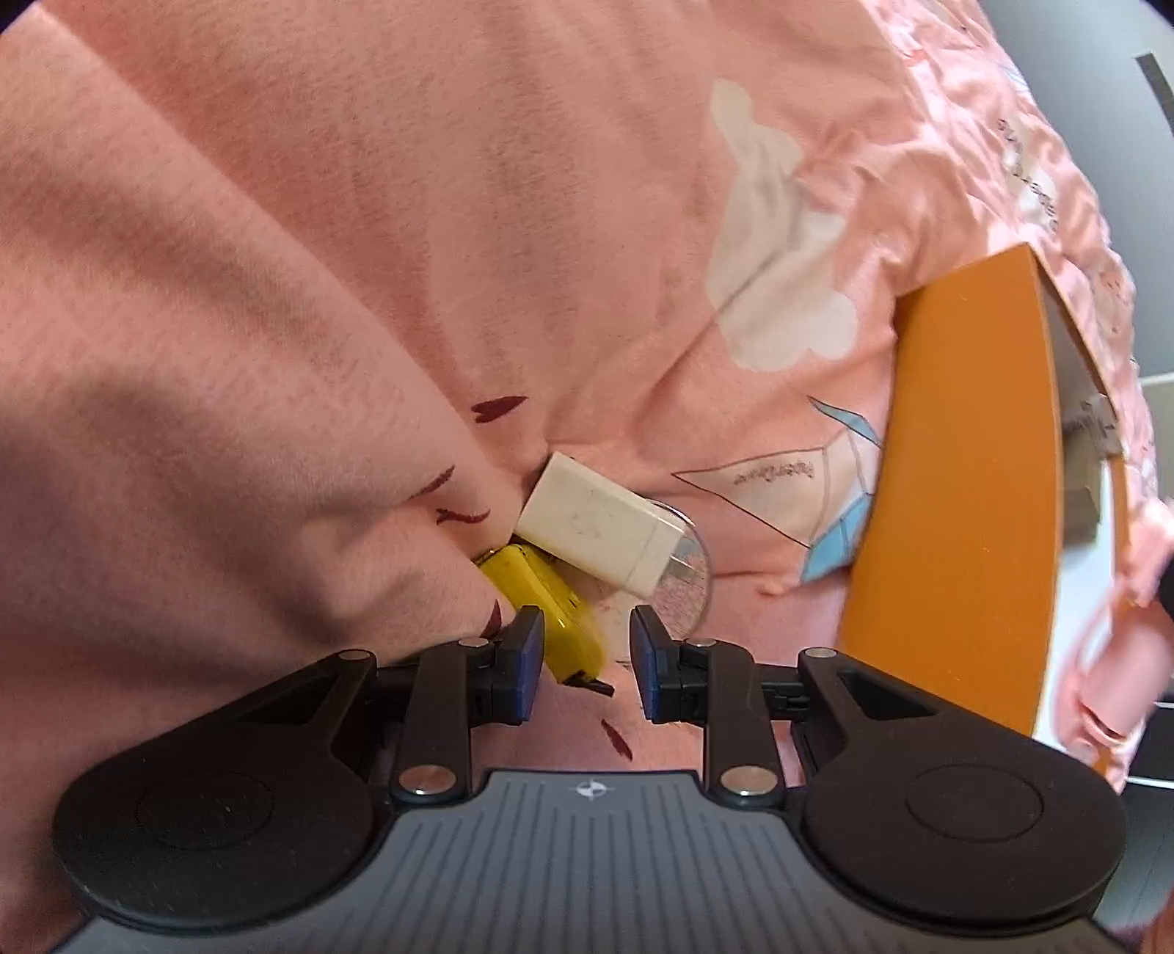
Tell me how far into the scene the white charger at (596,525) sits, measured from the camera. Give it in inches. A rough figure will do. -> 8
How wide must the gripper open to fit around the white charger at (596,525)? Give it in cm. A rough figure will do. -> 3
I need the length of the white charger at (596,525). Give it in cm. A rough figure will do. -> 6
